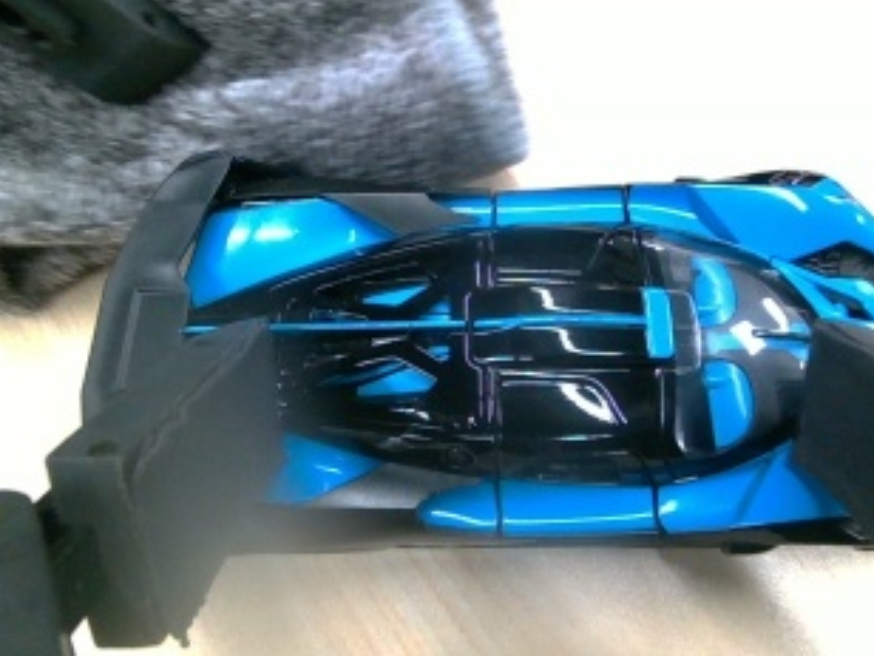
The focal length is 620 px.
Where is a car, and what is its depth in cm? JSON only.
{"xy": [543, 339], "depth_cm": 9.4}
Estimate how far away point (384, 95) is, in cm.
11.2
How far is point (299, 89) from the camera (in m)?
0.113
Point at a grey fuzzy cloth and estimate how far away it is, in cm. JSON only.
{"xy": [347, 80], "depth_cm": 11.2}
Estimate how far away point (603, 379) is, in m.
0.093
